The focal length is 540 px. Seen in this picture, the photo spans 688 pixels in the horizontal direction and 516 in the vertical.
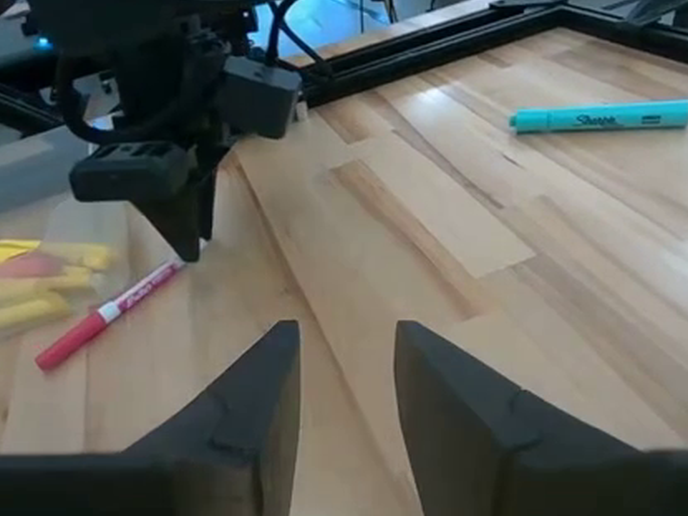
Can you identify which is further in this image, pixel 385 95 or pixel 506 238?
pixel 385 95

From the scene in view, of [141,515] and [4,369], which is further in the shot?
[4,369]

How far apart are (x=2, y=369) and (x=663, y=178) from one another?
44.0 cm

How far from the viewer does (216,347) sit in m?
0.308

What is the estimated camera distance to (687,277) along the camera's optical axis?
29.3 cm

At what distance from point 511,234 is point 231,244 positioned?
191mm

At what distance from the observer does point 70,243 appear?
0.340m

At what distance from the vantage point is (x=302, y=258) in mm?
360

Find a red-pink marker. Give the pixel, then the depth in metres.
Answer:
(111, 316), 0.338 metres

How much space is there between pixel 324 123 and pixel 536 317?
12.11 inches

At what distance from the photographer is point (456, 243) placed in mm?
346

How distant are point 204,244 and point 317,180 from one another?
0.352ft

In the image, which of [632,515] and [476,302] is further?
[476,302]

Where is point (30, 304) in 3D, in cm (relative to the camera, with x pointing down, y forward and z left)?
(3.1, 34.4, 21.0)

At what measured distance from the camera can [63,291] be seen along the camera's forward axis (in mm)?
349

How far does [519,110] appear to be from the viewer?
43.9 cm

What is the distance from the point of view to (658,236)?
1.054 ft

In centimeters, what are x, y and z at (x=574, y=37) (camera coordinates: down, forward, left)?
(-22.9, 57.3, -23.7)
